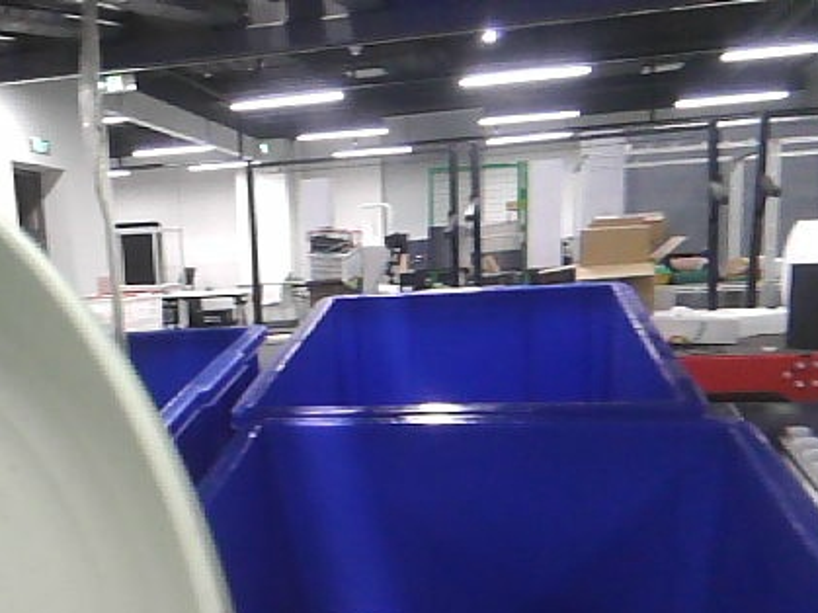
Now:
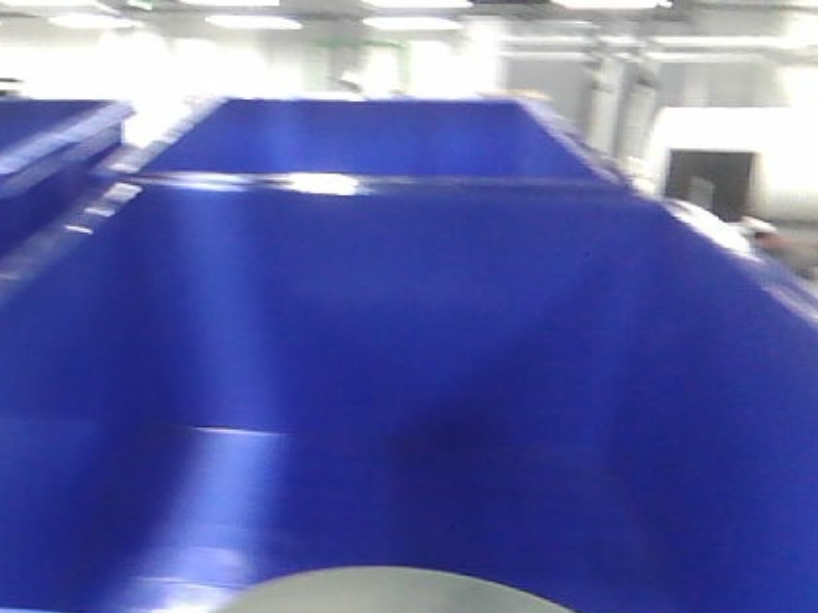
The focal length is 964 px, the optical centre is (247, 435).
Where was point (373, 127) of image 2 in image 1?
[474, 317]
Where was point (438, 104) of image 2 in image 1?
[533, 291]
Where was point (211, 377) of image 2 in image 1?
[331, 579]
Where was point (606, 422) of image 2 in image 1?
out of view
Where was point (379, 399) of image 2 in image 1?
[482, 595]
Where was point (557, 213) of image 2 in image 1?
[628, 434]
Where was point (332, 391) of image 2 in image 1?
[439, 589]
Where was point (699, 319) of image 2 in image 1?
[756, 544]
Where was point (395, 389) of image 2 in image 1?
[495, 586]
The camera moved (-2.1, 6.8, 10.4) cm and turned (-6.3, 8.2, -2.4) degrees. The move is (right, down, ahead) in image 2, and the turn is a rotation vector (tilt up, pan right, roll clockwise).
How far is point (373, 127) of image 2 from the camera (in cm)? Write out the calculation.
Match in image 1: (474, 317)
Lens distortion: small
Without the rotation = (474, 317) rotated by (6.3, -8.2, 2.4) degrees = (342, 218)
Parallax in y = 218 - 127 = 91 px
Pixels from centre = 218 - 435 = -217 px
Depth = (focal length · move down - pixels from centre · move ahead) / parallax = (964 · 6.8 - (-217) · 10.4) / 91 = (6555.2 - (-2256.8)) / 91 = 8812 / 91 = 96.8 cm
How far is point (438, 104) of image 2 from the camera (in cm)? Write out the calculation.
Match in image 1: (533, 291)
Lens distortion: small
Without the rotation = (533, 291) rotated by (6.3, -8.2, 2.4) degrees = (400, 196)
Parallax in y = 196 - 104 = 92 px
Pixels from centre = 196 - 435 = -239 px
Depth = (focal length · move down - pixels from centre · move ahead) / parallax = (964 · 6.8 - (-239) · 10.4) / 92 = (6555.2 - (-2485.6)) / 92 = 9040.8 / 92 = 98.3 cm
